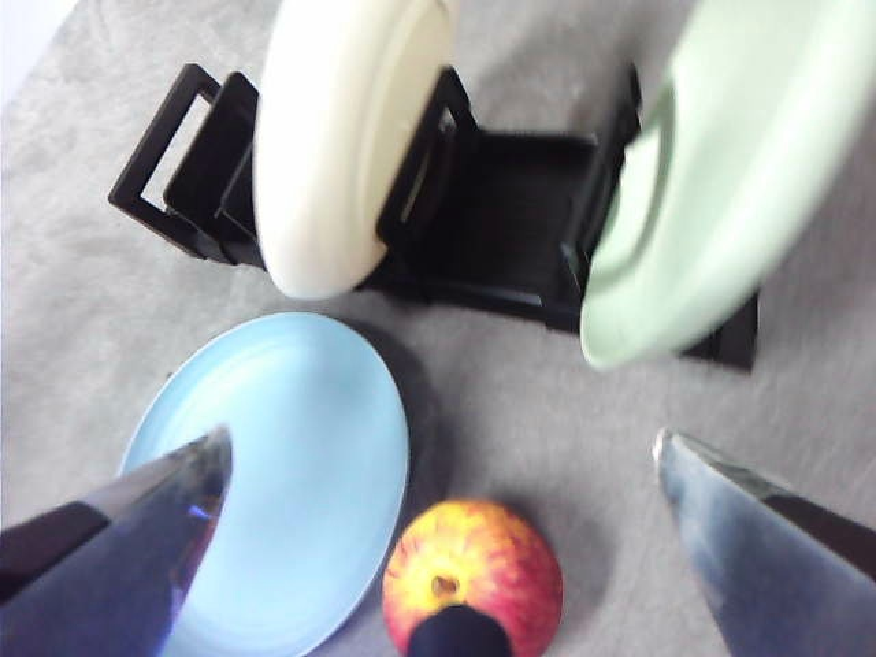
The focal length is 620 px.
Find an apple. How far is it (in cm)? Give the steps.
Position in the image: (472, 567)
Edge pixels: (384, 572), (563, 580)
Size in the image = √((563 − 384)² + (580 − 572)²) = 179 px
True size ≈ 7.4 cm
Distance = focal length × true size / size in the image = 620 × 7.4 / 179 = 25.6 cm
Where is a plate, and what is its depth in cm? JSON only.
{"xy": [289, 453], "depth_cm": 36.8}
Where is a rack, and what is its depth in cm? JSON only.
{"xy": [507, 205], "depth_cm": 37.4}
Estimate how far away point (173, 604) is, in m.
0.107
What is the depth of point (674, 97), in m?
0.319
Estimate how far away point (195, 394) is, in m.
0.404
